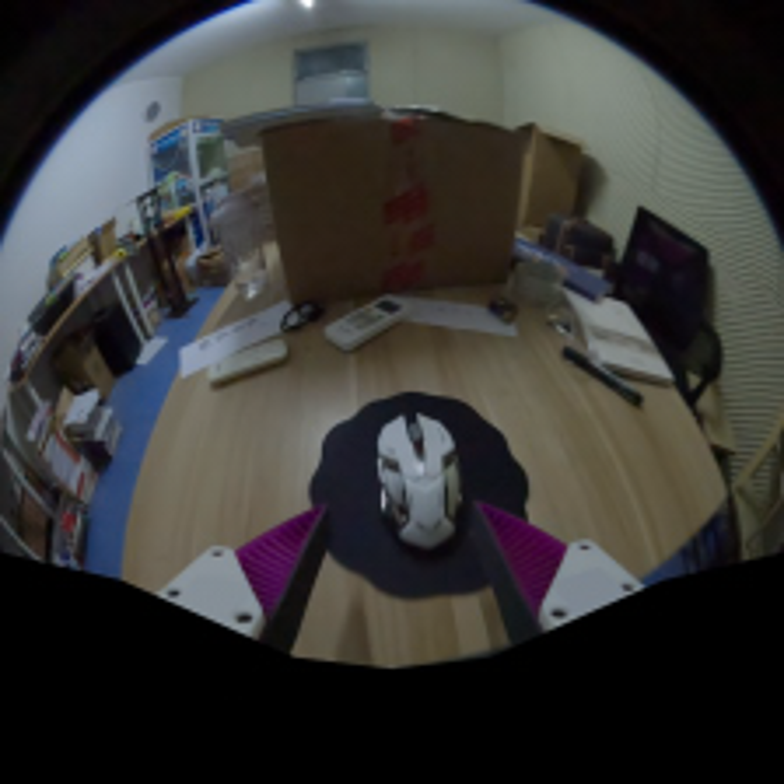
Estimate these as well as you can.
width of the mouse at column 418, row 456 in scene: 61mm.
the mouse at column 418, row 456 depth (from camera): 242mm.
